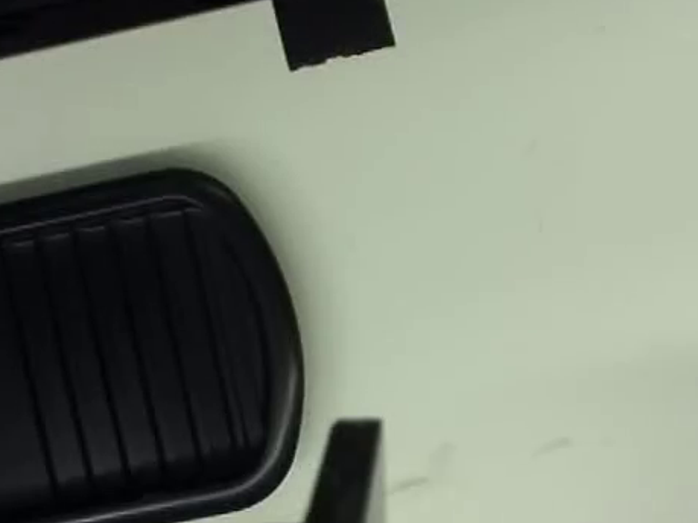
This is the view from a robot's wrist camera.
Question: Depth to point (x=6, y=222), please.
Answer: Around 52.7 centimeters.

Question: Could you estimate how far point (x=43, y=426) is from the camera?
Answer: Close to 53.3 centimeters.

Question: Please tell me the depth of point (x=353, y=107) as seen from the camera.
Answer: About 51.4 centimeters from the camera.

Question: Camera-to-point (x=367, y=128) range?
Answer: Roughly 51.3 centimeters from the viewpoint.

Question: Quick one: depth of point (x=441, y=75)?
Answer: It's roughly 50.8 centimeters from the lens.

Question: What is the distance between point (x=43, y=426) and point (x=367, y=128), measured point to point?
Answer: Roughly 20.5 centimeters.

